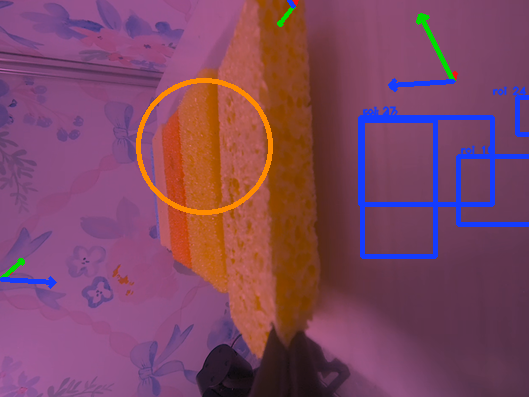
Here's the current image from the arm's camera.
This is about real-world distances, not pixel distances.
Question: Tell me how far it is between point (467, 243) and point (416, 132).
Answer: Roughly 2.7 centimeters.

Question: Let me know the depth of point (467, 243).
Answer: Roughly 6.0 centimeters.

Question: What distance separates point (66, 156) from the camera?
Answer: Roughly 67.6 centimeters.

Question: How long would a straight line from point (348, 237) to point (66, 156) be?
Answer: Roughly 75.4 centimeters.

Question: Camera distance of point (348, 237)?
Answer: Roughly 9.4 centimeters.

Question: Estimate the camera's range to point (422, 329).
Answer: Roughly 7.2 centimeters.

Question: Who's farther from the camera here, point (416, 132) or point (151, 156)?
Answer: Point (151, 156).

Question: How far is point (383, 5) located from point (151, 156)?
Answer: Roughly 74.7 centimeters.

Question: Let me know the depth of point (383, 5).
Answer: Roughly 7.2 centimeters.

